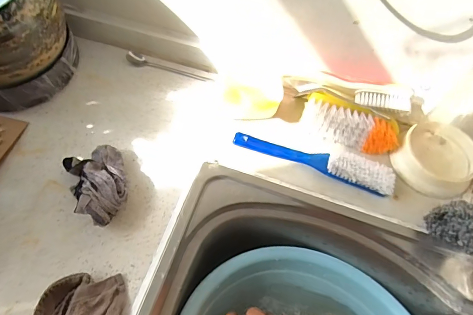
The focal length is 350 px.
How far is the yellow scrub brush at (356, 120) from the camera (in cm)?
53.8
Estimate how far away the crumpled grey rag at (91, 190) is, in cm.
49.2
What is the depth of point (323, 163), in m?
0.514
